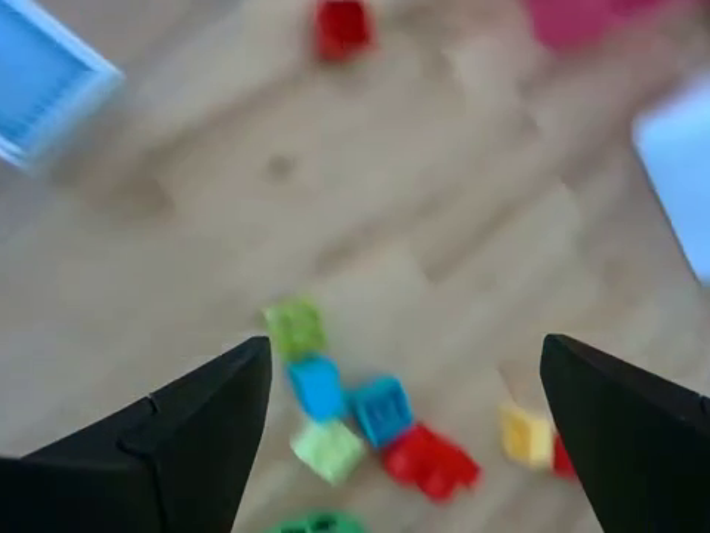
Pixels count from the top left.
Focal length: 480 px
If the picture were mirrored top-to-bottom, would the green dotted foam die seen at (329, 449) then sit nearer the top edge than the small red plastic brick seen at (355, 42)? yes
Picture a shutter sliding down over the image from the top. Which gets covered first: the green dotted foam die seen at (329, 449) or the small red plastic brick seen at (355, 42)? the small red plastic brick
